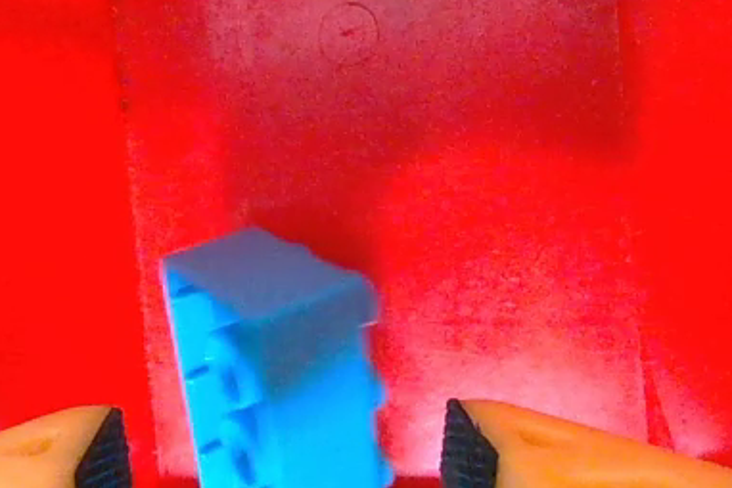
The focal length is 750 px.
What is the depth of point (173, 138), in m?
0.15
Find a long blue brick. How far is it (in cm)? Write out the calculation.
Location: (280, 464)
Endpoints: (193, 433), (376, 416)
Apparent size = sqrt((376 - 193)^2 + (433 - 416)^2) = 184 px
Actual size ≈ 3.0 cm
Distance = focal length * actual size / apparent size = 750 * 3.0 / 184 = 12.2 cm
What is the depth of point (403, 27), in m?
0.14
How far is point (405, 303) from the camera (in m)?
0.14
